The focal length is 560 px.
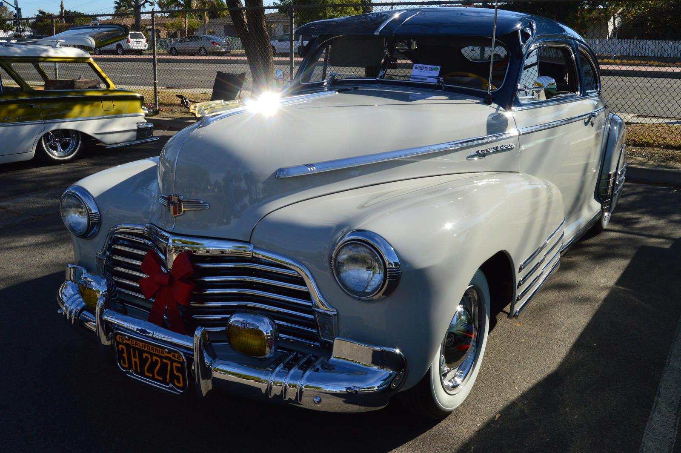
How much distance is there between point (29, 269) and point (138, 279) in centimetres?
197

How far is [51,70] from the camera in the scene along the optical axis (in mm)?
9234

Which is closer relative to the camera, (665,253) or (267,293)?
(267,293)

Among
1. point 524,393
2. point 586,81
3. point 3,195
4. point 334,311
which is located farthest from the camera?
point 3,195

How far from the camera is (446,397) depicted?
2391 mm

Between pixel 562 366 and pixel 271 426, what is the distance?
1.51 m

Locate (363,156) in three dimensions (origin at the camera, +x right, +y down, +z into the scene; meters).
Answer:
(0.10, -0.32, 2.55)

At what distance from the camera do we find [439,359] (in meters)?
2.28

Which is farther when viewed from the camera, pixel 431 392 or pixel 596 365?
pixel 596 365

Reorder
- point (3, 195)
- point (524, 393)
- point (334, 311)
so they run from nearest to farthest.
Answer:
1. point (334, 311)
2. point (524, 393)
3. point (3, 195)

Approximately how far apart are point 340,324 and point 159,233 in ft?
2.97

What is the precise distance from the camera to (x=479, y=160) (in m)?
2.84

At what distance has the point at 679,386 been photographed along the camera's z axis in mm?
2713

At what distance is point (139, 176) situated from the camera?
2.97 metres

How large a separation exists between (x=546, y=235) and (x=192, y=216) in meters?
1.77

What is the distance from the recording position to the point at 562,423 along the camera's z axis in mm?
2430

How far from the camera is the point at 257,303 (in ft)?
7.27

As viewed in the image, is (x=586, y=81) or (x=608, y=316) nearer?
(x=608, y=316)

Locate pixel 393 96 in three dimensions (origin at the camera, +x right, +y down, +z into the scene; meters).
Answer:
(0.30, -0.74, 3.21)

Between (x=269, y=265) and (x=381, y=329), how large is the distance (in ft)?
1.66

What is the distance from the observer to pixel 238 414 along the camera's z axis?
2516mm

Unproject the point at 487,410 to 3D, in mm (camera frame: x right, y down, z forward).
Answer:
(665, 830, 2537)

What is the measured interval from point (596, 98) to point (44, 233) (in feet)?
15.1
